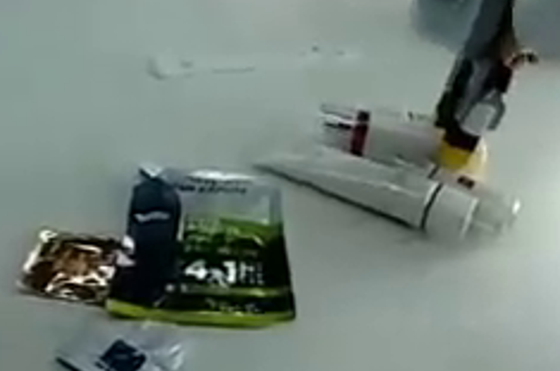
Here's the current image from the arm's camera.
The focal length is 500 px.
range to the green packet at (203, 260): 33 cm
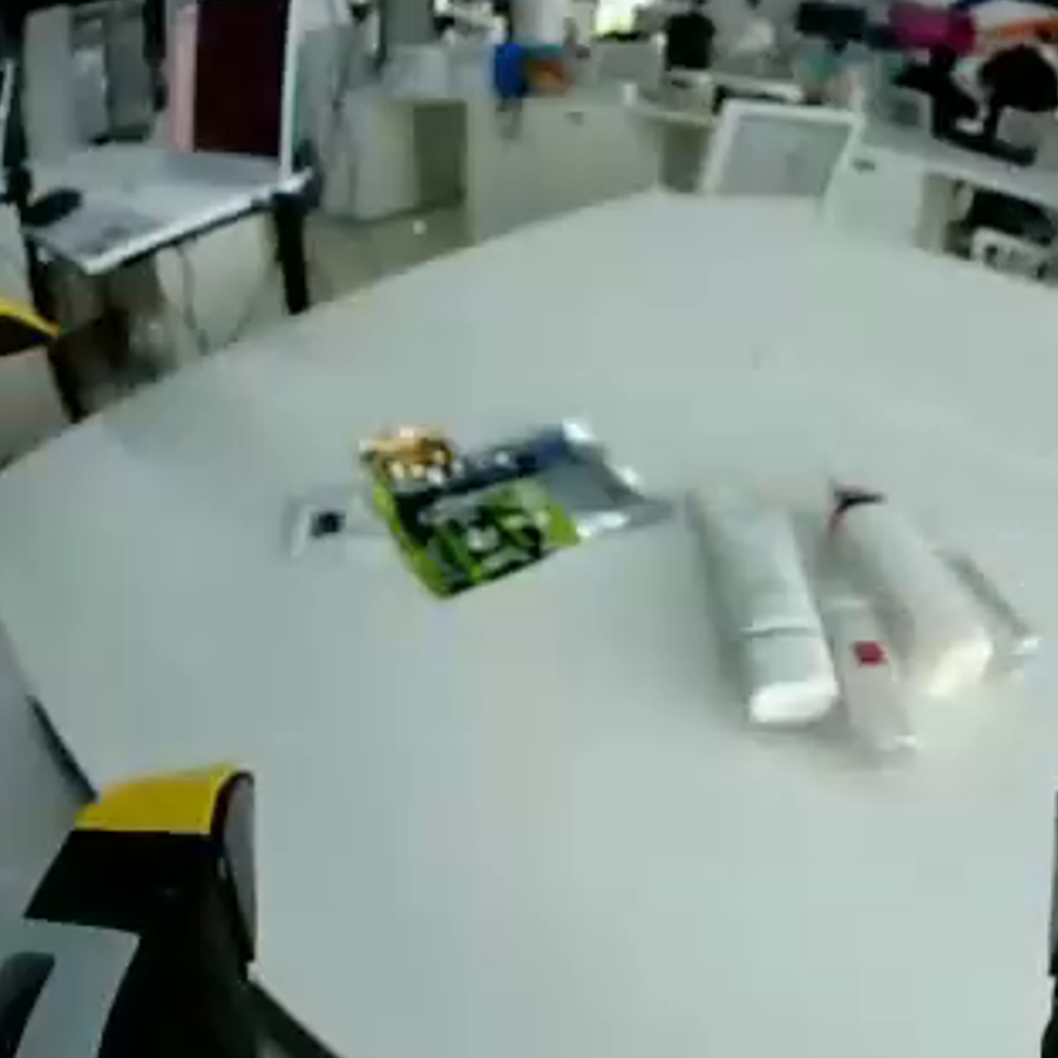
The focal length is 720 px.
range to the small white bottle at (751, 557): 38 cm
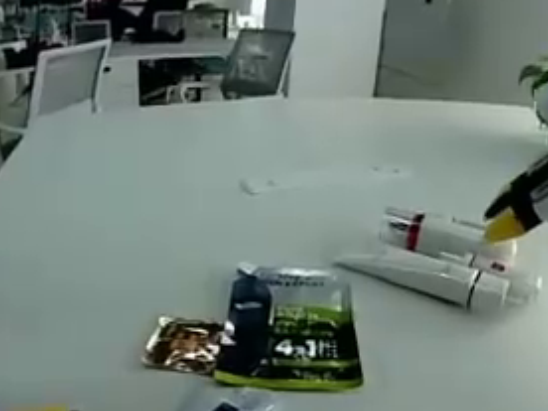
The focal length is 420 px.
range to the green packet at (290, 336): 35 cm
